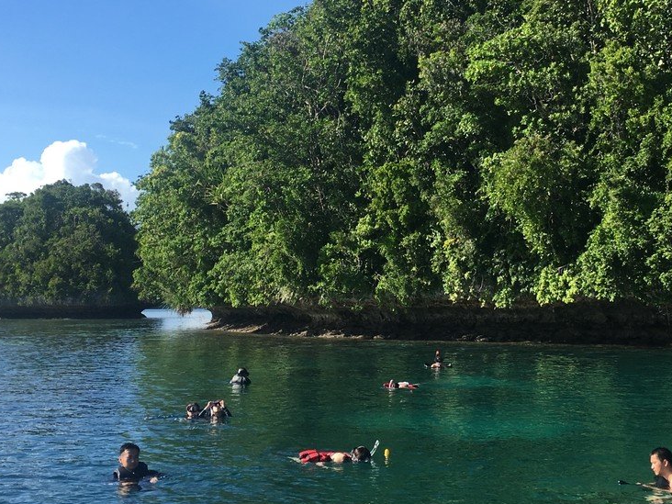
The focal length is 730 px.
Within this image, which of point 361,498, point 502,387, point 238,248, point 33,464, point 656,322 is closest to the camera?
point 361,498

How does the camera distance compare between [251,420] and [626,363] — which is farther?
[626,363]

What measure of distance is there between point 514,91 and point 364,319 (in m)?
21.3

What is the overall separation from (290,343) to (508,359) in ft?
59.1

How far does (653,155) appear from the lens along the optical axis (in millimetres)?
33303

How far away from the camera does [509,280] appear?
39406mm

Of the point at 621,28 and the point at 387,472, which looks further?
the point at 621,28

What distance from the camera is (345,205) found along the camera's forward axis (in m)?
49.7

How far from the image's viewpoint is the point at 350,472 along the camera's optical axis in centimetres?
1553

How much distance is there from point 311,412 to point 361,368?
10840 millimetres

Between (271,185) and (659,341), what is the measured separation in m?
27.4

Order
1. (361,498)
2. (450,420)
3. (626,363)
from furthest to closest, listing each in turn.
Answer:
(626,363), (450,420), (361,498)

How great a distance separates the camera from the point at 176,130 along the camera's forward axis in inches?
2980

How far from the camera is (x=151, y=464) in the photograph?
1701 centimetres

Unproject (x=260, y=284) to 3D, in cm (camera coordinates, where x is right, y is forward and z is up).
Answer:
(-528, 5351, -222)

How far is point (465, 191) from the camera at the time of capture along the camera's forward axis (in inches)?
1612

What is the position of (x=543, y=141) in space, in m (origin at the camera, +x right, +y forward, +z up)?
(10.53, 35.75, 5.57)

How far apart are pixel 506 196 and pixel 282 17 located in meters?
37.1

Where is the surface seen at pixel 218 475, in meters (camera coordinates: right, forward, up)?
(-2.35, 15.75, -4.56)

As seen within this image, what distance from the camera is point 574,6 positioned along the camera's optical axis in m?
38.4

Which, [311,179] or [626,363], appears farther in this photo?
[311,179]

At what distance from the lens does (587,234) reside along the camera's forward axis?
36589 mm

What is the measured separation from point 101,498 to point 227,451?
3.90 metres
